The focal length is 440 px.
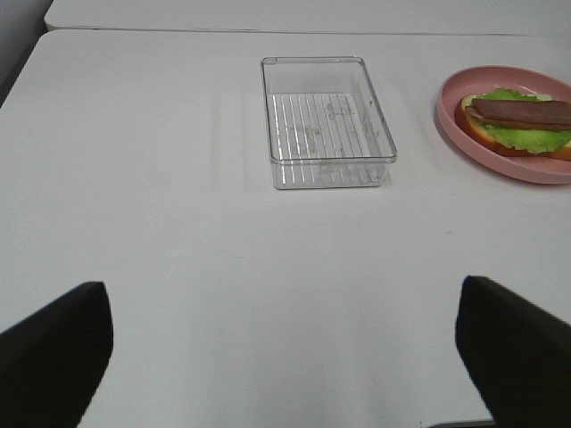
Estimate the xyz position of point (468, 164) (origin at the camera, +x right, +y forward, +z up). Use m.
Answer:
(0.218, 0.522, 0.035)

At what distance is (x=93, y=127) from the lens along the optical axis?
0.53 m

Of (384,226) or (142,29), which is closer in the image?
(384,226)

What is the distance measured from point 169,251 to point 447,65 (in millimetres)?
491

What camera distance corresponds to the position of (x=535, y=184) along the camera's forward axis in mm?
506

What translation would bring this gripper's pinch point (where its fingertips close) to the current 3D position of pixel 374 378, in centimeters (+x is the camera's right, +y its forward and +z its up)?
(7.2, 23.1, -11.4)

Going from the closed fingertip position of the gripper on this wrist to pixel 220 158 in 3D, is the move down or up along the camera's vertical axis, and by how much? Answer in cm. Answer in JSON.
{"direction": "up", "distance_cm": 7.3}

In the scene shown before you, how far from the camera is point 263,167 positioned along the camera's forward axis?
50.1 centimetres

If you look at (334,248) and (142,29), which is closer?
(334,248)

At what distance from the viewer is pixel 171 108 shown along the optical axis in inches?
22.00

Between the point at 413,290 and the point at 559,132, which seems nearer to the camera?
the point at 413,290

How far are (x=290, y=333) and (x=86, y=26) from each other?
1.863 feet

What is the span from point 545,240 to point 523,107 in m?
0.17

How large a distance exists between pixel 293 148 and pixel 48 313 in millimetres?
440

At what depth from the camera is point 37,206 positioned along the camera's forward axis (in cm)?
44.6

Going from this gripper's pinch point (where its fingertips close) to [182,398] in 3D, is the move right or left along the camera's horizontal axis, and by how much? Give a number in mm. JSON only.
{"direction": "left", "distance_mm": 76}

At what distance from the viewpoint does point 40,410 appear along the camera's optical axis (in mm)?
88

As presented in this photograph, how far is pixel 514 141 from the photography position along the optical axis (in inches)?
20.16

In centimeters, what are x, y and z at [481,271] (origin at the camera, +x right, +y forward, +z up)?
(18.9, 42.4, -7.4)

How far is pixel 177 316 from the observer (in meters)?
0.38

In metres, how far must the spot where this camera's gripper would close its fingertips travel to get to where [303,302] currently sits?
0.28

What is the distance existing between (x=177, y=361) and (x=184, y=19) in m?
0.55

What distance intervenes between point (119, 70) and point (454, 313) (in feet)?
1.68

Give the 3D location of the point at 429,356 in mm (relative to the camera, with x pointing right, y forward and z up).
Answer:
(120, 366, -133)

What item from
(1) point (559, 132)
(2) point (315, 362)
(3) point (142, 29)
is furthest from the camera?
(3) point (142, 29)

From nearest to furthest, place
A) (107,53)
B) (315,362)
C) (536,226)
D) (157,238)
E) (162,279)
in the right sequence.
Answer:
1. (315,362)
2. (162,279)
3. (157,238)
4. (536,226)
5. (107,53)

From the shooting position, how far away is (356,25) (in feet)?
2.37
